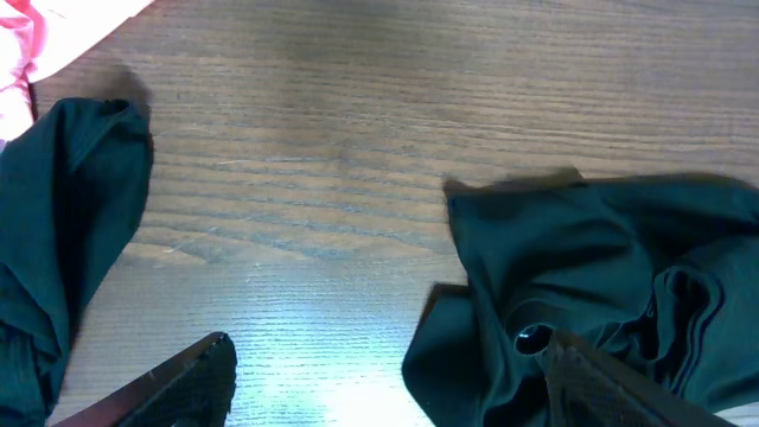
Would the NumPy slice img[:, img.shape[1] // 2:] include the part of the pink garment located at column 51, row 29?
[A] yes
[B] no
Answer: B
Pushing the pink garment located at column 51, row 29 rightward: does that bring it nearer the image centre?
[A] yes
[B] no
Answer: A
